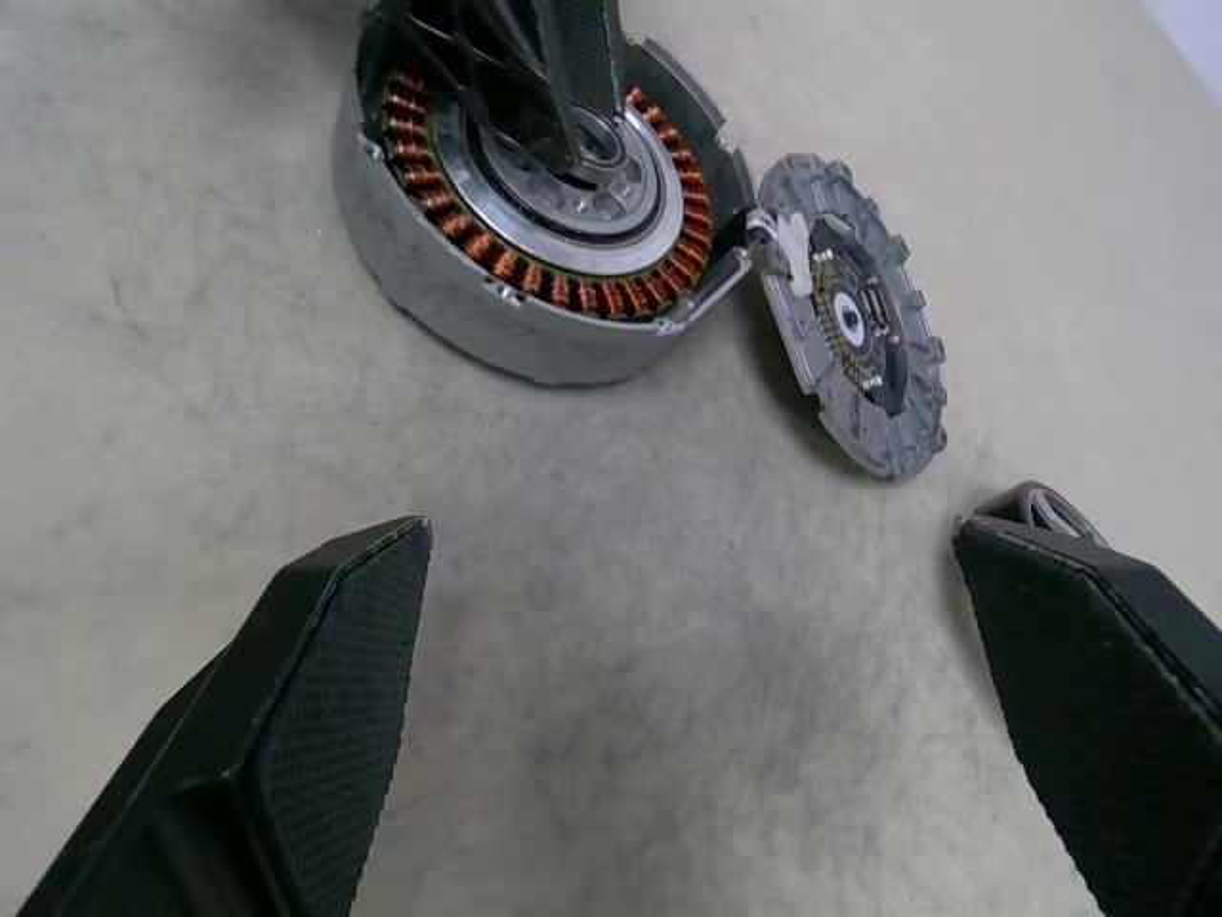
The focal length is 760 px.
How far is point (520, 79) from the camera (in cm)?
13.6
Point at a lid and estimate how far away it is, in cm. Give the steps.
Pixel: (846, 304)
Edges: (794, 156), (910, 473)
Apparent size = √((910 - 794)² + (473 - 156)²) = 338 px
Actual size ≈ 9.2 cm
Depth = focal length · actual size / apparent size = 760 · 9.2 / 338 = 20.7 cm
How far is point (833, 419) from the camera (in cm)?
18.2
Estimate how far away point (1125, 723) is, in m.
0.07
